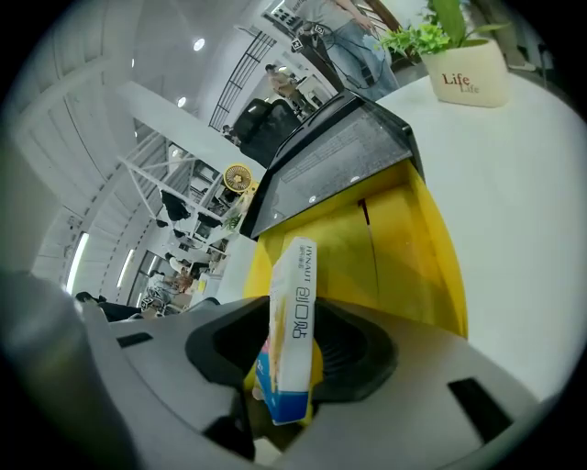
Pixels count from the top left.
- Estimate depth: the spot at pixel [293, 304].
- Maybe 9.6 cm.
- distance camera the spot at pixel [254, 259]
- 18.3 cm from the camera.
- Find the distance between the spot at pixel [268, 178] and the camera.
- About 24.6 cm.
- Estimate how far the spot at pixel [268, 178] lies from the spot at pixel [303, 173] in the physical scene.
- Roughly 10.5 cm.
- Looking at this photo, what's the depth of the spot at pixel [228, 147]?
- Estimated at 120.6 cm.
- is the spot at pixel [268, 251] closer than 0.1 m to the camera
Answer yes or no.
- no
